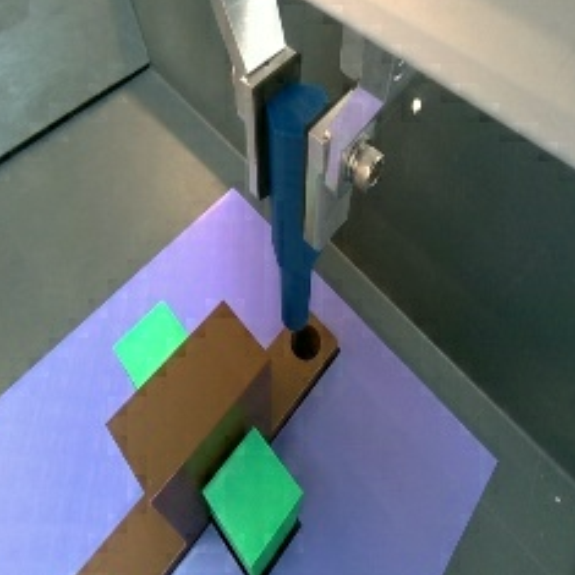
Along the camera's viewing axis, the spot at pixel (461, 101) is 0.237 metres out.
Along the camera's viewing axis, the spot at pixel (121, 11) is 0.433 metres out.
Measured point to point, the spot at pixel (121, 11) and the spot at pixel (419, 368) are 0.436 metres apart.
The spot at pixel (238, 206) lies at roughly 0.295 metres from the camera.
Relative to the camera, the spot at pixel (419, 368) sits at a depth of 0.302 metres.
